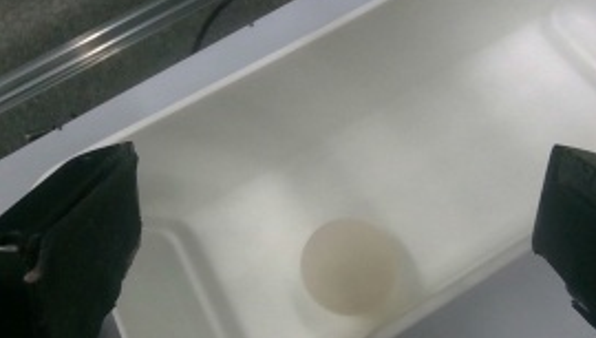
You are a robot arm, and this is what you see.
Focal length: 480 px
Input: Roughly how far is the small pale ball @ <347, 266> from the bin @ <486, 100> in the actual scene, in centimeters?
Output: ~11.1 centimetres
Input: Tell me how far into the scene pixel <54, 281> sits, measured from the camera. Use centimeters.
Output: ~6.4 centimetres
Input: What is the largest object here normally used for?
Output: It is normally used for holding or storing things.
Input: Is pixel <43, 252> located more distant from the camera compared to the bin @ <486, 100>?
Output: no
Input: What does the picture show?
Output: A white bin holding one pale, round, ball-like object, with black gripper jaws at the left and right edges.
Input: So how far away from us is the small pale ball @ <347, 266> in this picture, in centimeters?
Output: ~23.1 centimetres
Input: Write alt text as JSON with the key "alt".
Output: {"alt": "A pale round object in a white plastic bin, seen between two black gripper jaws"}
